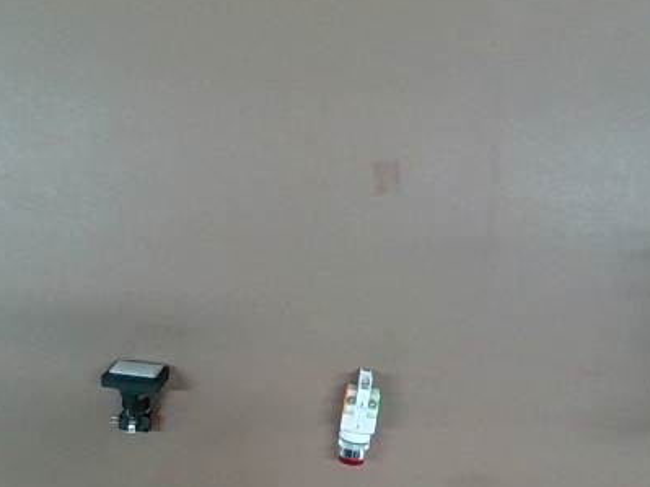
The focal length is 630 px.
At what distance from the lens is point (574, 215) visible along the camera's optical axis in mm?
555

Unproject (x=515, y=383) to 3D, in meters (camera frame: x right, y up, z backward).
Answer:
(0.175, -0.128, -0.561)

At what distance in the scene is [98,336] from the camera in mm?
574

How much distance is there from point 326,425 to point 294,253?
0.527 feet

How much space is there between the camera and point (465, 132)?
1.829 ft

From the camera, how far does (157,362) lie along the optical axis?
0.573 m

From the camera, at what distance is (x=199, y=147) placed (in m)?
0.566

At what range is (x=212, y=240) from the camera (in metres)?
0.568

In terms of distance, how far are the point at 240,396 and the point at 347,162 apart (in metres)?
0.232

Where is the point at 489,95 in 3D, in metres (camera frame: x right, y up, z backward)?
(0.144, 0.128, -0.556)

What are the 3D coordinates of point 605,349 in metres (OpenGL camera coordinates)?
(0.257, -0.096, -0.557)

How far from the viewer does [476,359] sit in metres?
0.562

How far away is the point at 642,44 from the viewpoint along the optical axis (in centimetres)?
55.0

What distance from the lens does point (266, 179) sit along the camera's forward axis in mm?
565

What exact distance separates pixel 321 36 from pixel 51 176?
264 millimetres

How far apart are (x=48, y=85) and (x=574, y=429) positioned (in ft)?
1.836

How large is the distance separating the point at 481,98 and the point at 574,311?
8.17 inches

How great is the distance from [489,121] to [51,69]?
380mm
